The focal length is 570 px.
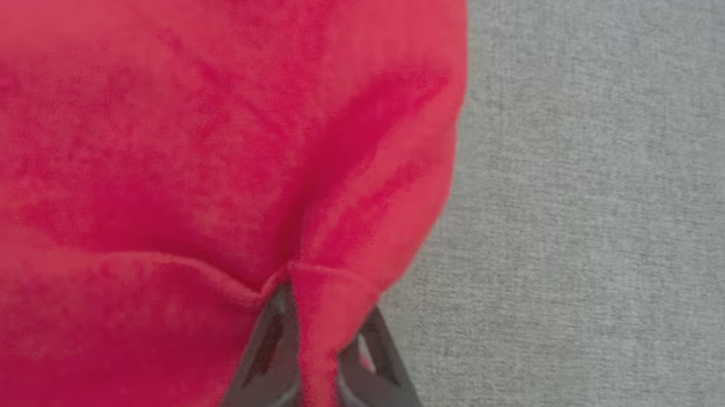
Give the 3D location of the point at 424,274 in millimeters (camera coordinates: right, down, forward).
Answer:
(16, 19, 150)

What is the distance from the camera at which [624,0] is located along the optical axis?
0.197 meters

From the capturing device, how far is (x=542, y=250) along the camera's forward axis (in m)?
0.162

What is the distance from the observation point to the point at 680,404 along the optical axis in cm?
16.3

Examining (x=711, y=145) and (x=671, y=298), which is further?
(x=711, y=145)

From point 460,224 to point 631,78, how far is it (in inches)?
3.14

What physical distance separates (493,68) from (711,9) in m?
0.095

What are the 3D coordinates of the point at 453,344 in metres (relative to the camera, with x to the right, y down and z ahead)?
(0.025, 0.038, 0.148)

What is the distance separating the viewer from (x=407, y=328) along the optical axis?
0.145m

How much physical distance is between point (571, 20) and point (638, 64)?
0.027 metres

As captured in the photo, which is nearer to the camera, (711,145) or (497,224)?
(497,224)

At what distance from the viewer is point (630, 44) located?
19.2cm

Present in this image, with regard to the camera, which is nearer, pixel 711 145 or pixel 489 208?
pixel 489 208

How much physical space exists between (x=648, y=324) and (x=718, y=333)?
0.028 m

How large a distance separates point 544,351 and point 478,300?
2.5 centimetres

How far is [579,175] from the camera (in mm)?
172

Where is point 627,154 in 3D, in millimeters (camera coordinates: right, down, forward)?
(82, -15, 179)

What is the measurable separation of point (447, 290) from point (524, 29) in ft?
0.282

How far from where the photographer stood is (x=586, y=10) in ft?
0.625

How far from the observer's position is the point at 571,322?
15.9cm

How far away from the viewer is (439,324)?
0.148 meters
